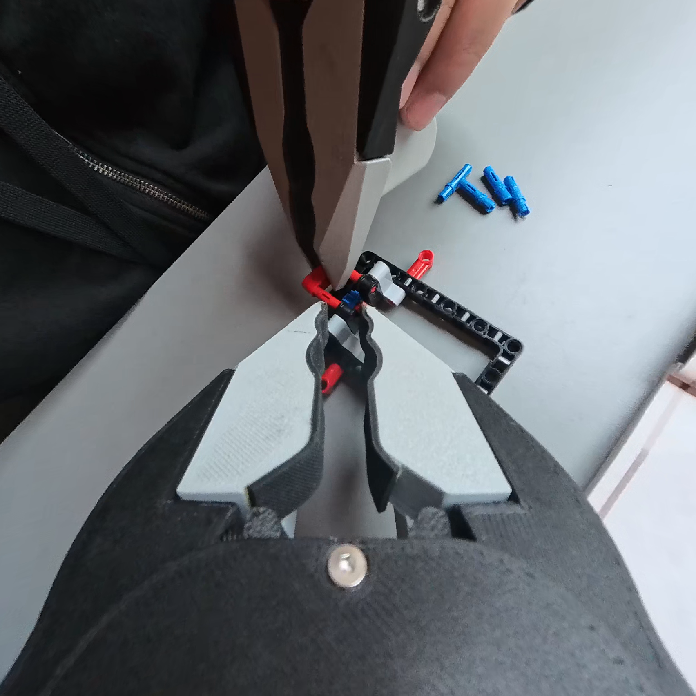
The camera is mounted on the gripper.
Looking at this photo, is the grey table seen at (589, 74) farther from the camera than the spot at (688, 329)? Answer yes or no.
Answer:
Yes
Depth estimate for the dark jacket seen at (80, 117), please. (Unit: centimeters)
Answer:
16.5 cm or so.
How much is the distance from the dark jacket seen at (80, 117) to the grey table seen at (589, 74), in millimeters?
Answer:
Looks like 274 mm.
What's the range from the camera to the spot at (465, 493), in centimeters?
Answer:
Somewhere near 6.5 cm.
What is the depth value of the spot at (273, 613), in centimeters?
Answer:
4.6 cm, roughly.
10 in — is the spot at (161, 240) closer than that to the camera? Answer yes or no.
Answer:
Yes
